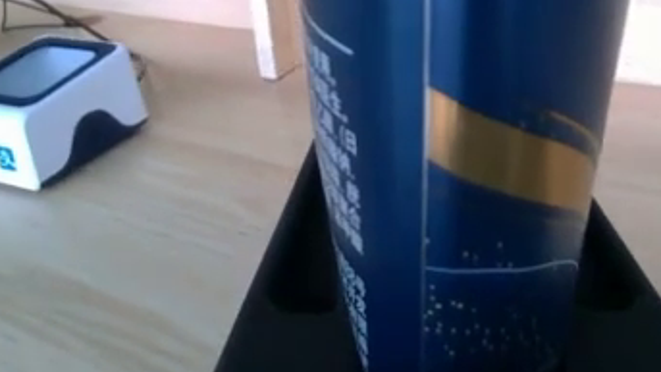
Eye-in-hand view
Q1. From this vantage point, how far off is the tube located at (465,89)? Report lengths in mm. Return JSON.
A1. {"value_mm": 53}

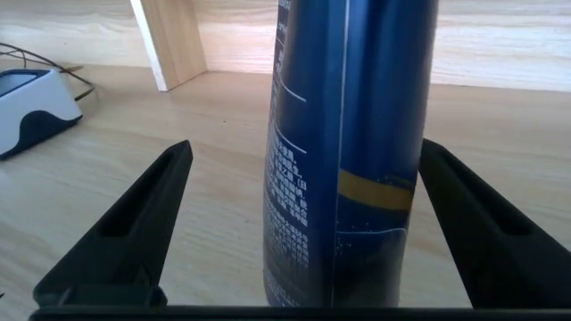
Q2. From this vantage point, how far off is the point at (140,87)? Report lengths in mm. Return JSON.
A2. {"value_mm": 471}

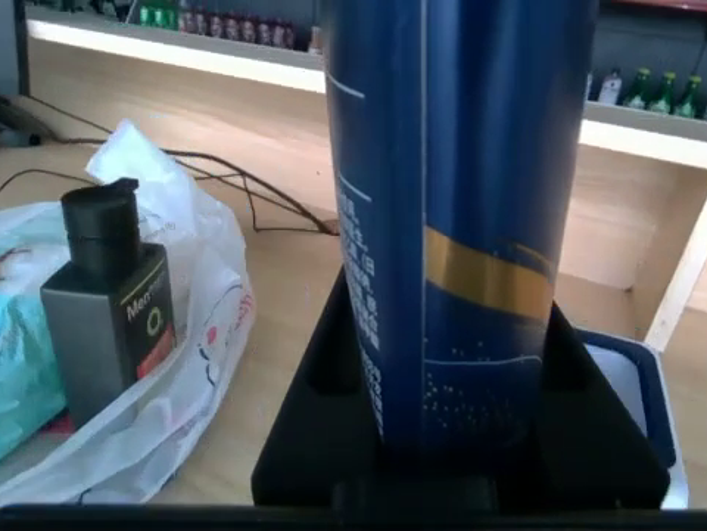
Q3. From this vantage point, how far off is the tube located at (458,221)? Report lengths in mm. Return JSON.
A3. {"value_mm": 52}

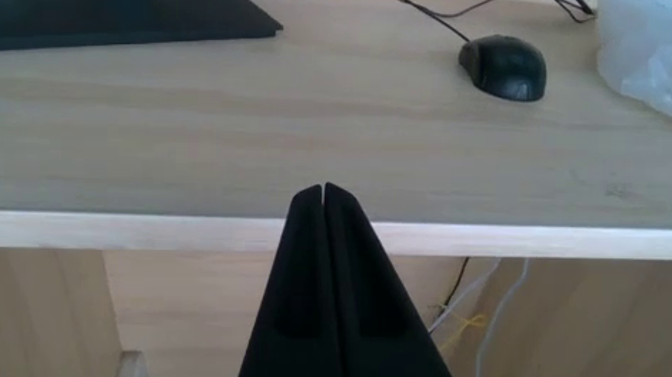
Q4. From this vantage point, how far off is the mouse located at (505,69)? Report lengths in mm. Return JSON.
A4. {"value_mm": 356}

